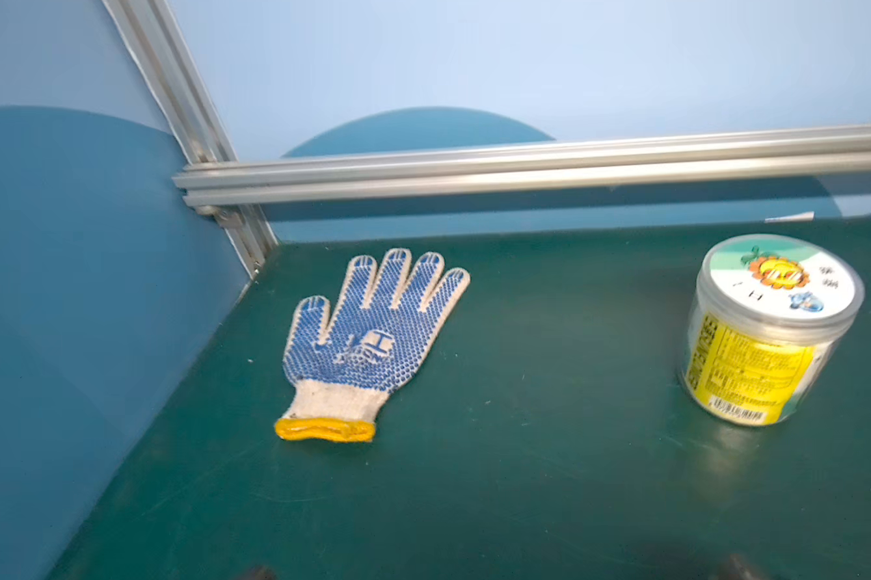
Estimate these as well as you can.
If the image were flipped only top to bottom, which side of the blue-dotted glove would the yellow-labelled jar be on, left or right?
right
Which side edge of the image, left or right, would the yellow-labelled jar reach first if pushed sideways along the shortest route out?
right
